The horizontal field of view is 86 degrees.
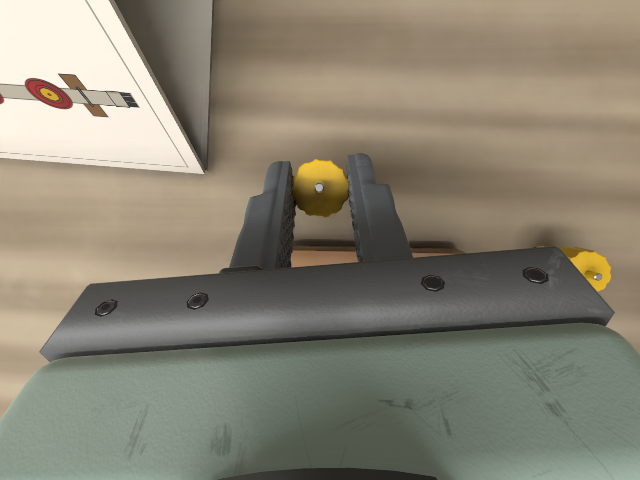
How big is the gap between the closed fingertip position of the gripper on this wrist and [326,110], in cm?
8.7

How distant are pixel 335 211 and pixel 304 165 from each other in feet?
0.08

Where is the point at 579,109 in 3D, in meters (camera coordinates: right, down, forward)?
(0.167, -0.084, 0.220)

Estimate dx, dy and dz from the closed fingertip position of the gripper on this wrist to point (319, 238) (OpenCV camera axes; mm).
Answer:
(-1, 29, 77)

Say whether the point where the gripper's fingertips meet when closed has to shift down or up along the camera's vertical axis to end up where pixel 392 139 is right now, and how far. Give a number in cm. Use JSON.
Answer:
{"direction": "up", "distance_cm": 3.7}

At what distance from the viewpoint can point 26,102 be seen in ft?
0.60

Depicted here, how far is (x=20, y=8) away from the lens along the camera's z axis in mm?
133

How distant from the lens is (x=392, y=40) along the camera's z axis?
22.0 cm

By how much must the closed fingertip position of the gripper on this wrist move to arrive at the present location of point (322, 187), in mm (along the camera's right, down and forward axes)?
(1, 8, -20)

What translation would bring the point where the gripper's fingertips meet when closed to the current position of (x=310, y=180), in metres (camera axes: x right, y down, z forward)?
(-0.004, 0.004, -0.012)

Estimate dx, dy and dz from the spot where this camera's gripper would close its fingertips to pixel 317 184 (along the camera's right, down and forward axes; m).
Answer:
(-0.001, 0.007, -0.020)

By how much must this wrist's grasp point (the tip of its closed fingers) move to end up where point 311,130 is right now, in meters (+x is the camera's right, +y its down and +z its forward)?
(-0.006, -0.044, 0.069)

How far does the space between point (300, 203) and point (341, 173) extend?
0.87 inches

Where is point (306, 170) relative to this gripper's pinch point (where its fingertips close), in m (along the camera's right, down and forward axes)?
(-0.006, 0.000, -0.013)

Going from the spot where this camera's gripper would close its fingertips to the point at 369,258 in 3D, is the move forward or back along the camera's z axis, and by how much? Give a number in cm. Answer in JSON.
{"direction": "back", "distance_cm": 6.2}

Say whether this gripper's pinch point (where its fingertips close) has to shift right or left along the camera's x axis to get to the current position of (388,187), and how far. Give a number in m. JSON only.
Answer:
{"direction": "right", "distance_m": 0.025}

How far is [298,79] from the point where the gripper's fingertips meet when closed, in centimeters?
10.1

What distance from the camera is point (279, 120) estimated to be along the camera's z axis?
230 mm

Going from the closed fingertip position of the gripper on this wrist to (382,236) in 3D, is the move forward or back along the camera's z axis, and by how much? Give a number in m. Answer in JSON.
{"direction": "back", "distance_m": 0.057}
